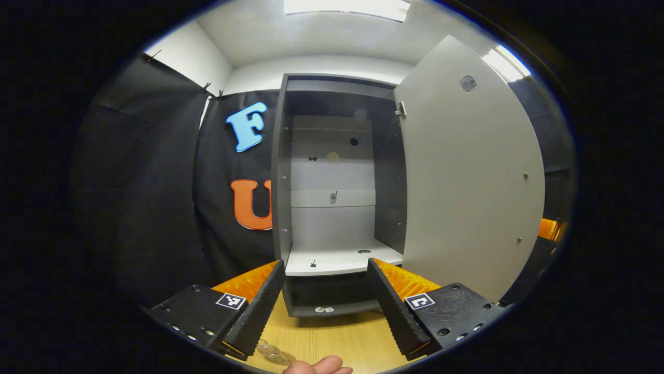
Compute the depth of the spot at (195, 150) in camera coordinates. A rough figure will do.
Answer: Around 666 millimeters.
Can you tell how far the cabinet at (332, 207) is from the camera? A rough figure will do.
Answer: It's about 608 millimeters away.
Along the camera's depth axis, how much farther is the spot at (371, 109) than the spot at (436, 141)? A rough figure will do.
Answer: Just about 230 millimeters.
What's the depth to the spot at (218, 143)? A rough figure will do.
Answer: About 744 millimeters.
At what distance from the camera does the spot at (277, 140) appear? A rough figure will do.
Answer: It's about 320 millimeters away.
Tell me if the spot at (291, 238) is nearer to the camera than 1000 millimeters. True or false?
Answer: True
